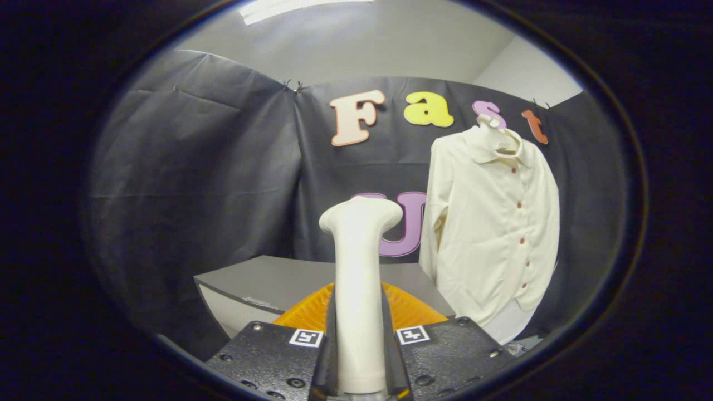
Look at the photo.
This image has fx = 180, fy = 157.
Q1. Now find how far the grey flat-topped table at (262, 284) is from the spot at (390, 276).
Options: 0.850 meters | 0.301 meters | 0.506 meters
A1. 0.301 meters

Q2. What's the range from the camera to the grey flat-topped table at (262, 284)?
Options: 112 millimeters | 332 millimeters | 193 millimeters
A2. 332 millimeters

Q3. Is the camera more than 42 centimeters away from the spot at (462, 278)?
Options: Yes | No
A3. No

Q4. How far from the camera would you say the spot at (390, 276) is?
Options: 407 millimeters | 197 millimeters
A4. 407 millimeters

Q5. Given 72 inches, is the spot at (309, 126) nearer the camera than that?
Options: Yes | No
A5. Yes

